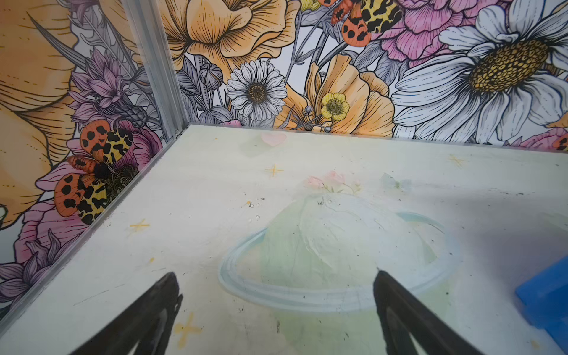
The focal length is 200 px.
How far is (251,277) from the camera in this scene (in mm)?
204

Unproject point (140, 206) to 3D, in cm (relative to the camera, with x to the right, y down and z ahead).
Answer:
(-18.4, 4.5, 26.9)

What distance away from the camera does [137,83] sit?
36.5 centimetres

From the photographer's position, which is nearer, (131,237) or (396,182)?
(131,237)

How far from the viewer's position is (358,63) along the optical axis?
371 millimetres

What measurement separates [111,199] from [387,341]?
40.6cm

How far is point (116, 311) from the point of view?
18.0 cm

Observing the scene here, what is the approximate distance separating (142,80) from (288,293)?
16.51 inches

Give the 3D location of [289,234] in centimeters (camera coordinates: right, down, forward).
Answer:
(1.5, 7.2, 24.1)

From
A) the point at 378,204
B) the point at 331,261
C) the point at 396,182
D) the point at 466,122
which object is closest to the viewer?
the point at 331,261

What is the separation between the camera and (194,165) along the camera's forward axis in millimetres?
336

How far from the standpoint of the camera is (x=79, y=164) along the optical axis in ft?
0.906

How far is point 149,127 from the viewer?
404mm

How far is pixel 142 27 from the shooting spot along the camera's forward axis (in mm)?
351

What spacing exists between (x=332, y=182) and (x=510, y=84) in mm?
375

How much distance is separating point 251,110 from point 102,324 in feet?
1.275

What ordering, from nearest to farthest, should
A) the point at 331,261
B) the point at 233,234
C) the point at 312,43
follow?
the point at 331,261 → the point at 233,234 → the point at 312,43

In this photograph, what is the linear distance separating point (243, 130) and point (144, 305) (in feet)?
1.239

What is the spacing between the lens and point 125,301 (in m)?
0.186

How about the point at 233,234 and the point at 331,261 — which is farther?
the point at 233,234

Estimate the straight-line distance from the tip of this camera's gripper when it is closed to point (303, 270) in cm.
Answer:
12.8

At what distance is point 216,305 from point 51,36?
1.120 feet

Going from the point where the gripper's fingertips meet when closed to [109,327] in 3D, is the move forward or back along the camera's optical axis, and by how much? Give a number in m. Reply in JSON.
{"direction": "back", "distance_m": 0.031}

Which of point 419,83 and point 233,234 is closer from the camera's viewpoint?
point 233,234

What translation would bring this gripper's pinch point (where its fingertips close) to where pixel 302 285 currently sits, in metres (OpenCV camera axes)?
(0.026, 0.056, 0.105)

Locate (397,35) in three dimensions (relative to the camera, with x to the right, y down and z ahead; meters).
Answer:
(0.205, -0.216, 0.338)

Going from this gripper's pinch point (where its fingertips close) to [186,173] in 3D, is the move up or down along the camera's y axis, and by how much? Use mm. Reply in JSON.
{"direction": "up", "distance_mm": 47}
